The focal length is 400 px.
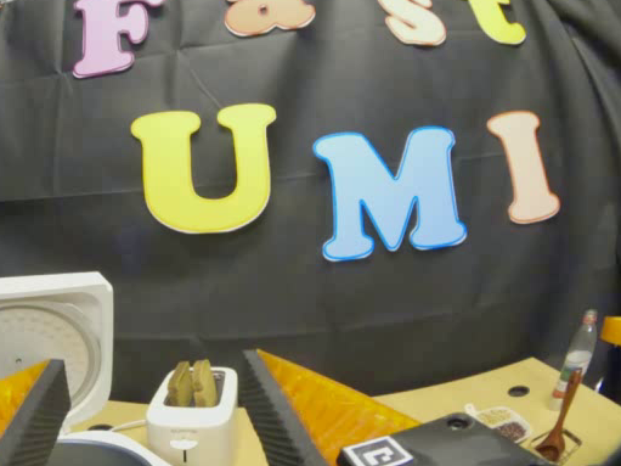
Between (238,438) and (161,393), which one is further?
(238,438)

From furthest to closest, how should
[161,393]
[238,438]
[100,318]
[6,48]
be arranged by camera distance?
[6,48], [238,438], [161,393], [100,318]

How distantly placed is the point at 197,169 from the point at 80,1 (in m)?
0.815

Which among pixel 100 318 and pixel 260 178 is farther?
pixel 260 178

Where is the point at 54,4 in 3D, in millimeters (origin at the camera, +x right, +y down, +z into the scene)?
(-801, -915, 897)

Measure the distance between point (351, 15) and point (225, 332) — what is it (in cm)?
98.2

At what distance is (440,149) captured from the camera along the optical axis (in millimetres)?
903

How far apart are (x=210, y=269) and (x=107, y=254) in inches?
10.51

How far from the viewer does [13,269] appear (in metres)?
0.831

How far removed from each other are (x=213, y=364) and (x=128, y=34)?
42.68 inches

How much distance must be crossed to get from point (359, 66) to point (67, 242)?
0.921 m

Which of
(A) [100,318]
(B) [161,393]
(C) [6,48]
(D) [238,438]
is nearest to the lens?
(A) [100,318]

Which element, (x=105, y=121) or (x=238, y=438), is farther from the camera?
(x=105, y=121)

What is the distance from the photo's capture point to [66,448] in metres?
0.395

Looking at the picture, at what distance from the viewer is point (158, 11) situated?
0.921 metres

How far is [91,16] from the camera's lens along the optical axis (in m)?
0.900

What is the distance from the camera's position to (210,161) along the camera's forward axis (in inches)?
35.34

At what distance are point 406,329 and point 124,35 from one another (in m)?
1.203

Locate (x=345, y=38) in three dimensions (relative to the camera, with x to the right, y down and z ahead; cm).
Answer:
(13.9, -55.4, 91.0)

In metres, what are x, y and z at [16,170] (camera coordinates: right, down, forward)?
(-0.815, -0.191, 0.844)

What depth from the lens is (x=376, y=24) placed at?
91.1 cm

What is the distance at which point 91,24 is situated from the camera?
2.952 ft

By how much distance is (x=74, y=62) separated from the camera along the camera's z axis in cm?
89.5
